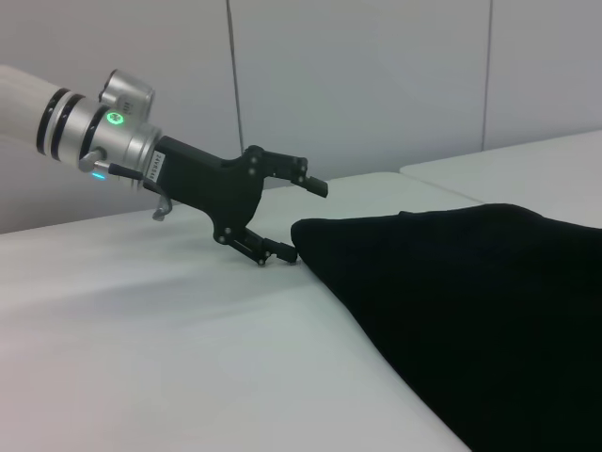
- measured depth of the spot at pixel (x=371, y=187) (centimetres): 75
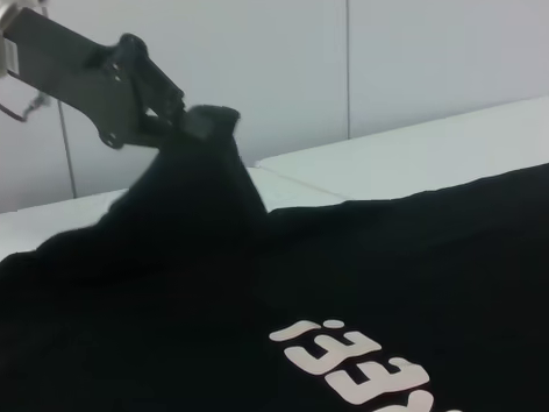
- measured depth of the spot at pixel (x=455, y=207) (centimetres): 67
